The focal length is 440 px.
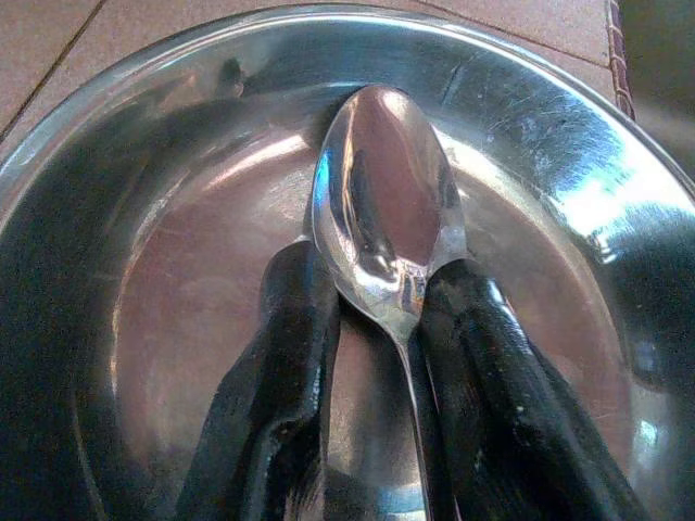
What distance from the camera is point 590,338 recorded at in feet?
0.409

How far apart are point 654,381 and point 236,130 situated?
13.3 cm

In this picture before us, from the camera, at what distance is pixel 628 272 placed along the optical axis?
5.02 inches

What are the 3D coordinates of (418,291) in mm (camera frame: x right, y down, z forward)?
(14, 6, 95)

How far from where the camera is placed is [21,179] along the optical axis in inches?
3.34

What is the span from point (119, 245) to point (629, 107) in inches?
8.01

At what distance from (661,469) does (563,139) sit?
93 millimetres

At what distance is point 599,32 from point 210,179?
204 millimetres

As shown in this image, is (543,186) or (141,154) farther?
(543,186)

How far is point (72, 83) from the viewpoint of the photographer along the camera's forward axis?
0.443 feet

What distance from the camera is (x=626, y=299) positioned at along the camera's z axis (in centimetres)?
12.7

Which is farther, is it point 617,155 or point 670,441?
point 617,155

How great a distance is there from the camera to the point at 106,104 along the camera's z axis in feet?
0.314

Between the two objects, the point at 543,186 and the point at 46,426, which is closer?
the point at 46,426

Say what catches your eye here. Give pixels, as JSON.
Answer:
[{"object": "steel spoon", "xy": [387, 195]}]

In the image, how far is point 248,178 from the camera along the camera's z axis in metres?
0.121

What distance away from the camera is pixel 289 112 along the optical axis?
0.124 meters

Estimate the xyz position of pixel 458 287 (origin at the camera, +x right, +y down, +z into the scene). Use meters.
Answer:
(0.021, 0.005, 0.086)
